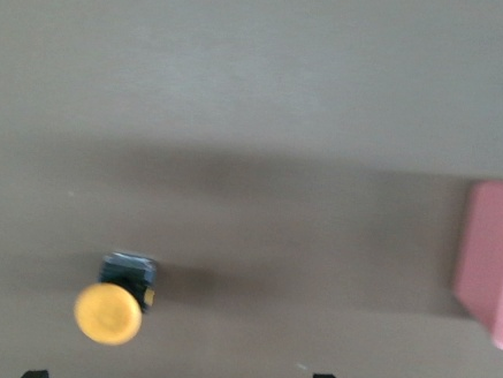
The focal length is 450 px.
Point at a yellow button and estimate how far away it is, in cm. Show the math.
Pixel: (108, 312)
Edges: (75, 314), (141, 314)
Span in pixels = 141 − 75 = 66 px
Real span ≈ 4.0 cm
Distance from the camera = focal length × real span / span in pixels = 450 × 4.0 / 66 = 27.3 cm
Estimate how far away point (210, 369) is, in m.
0.37
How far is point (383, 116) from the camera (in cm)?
32.3
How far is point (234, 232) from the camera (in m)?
0.34
